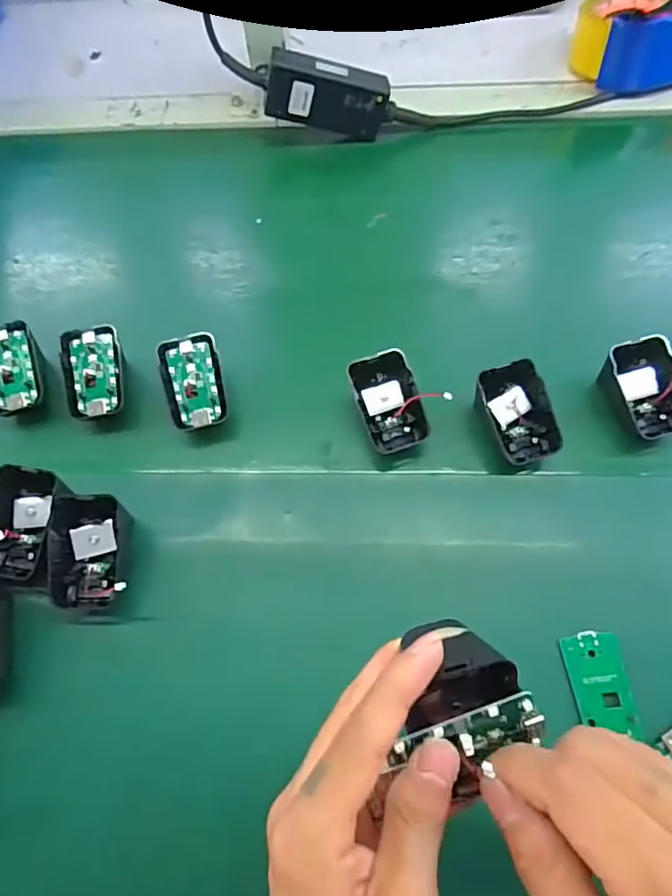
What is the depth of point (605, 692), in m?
0.314
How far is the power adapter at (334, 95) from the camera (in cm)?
52.4
